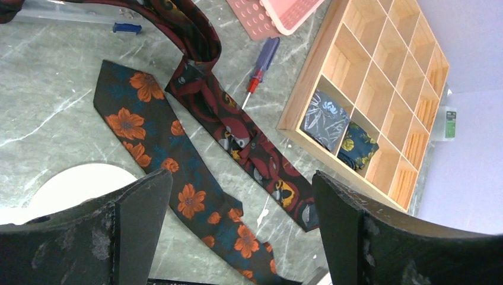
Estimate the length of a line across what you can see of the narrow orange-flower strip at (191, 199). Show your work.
True size ≈ 3.6 cm
Endpoints: (181, 213), (199, 191)
Size in pixels = √((199 - 181)² + (213 - 191)²) = 28 px
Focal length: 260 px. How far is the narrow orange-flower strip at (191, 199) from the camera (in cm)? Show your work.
Distance from the camera = focal length × true size / size in pixels = 260 × 3.6 / 28 = 33.4 cm
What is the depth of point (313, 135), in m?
0.42
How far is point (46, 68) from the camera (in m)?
0.27
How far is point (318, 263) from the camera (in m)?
0.53
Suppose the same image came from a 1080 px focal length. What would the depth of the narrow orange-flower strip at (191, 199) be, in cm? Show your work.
Distance from the camera = focal length × true size / size in pixels = 1080 × 3.6 / 28 = 138.9 cm
